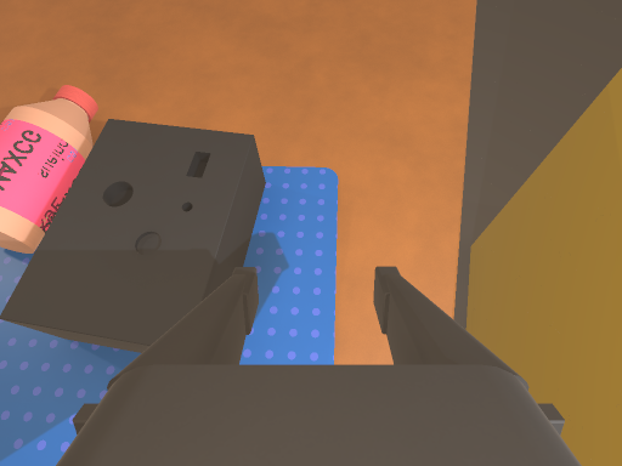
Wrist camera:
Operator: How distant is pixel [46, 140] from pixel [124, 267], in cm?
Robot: 13.3
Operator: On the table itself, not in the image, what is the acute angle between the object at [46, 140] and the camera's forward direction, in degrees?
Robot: 17
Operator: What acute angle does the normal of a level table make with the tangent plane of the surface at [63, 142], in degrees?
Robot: 27
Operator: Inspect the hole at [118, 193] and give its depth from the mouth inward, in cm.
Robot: 1.0
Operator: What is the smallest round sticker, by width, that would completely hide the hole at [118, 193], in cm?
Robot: 1.9
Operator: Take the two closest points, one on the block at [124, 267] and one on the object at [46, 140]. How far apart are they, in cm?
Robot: 3.2
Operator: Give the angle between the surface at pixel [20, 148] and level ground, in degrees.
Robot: 26
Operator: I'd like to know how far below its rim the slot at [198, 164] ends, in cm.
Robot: 1.1
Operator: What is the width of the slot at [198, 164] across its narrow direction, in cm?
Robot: 1.1
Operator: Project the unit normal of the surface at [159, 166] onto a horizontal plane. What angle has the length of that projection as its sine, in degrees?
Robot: 0
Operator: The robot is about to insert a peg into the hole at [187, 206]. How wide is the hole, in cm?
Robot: 0.7
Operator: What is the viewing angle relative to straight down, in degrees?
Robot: 27
